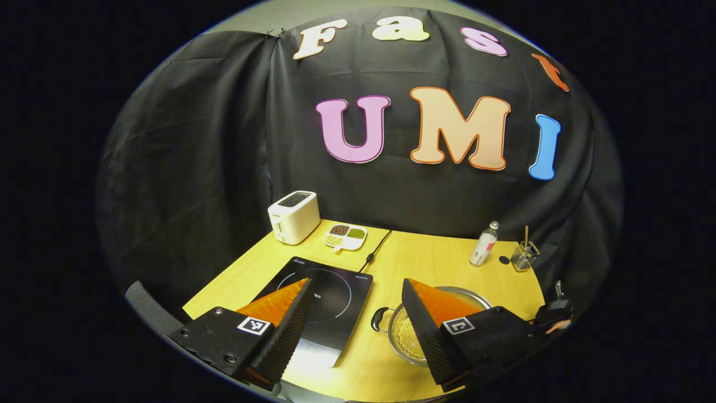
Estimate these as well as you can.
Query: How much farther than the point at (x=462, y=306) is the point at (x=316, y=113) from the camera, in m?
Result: 0.521
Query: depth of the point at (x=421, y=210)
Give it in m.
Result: 0.638
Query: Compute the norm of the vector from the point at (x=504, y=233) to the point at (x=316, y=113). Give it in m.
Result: 0.941
